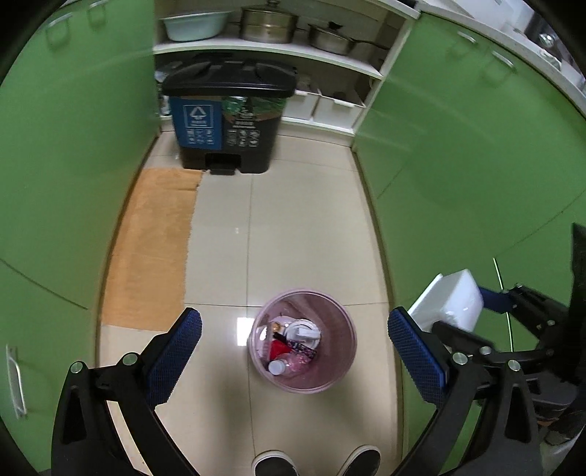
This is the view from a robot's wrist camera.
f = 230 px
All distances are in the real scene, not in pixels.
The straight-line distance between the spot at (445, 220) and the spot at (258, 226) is 55.7 centimetres.
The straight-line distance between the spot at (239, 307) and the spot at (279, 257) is 19.6 centimetres.
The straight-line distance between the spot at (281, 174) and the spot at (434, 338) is 84.5 centimetres.
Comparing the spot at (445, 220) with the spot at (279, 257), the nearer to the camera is the spot at (445, 220).
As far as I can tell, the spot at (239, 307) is 60.2 centimetres from the camera.
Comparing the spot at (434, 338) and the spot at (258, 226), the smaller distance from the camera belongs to the spot at (434, 338).
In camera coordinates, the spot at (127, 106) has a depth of 47.0 centimetres.
